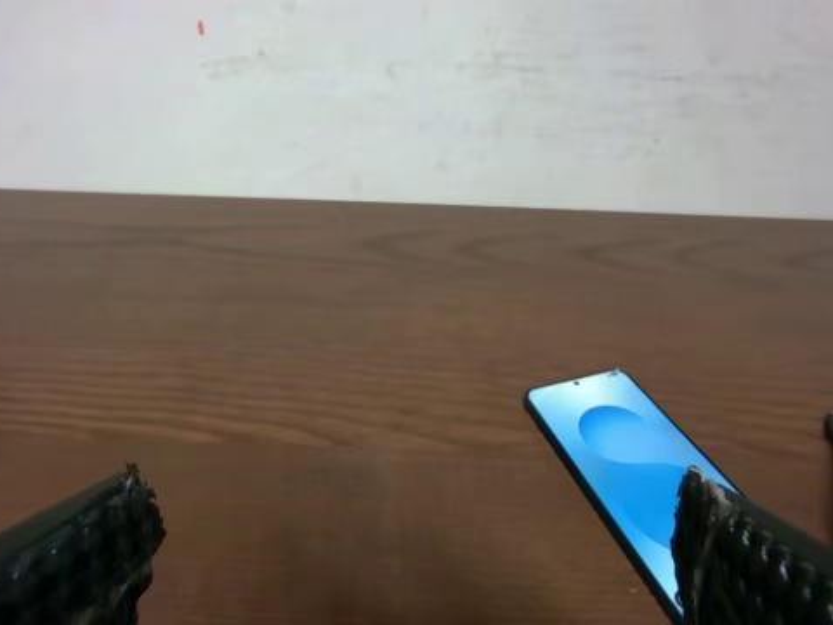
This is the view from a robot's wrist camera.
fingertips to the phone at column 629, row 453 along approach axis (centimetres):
17.7
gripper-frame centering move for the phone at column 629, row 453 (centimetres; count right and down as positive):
[11.5, 13.6]
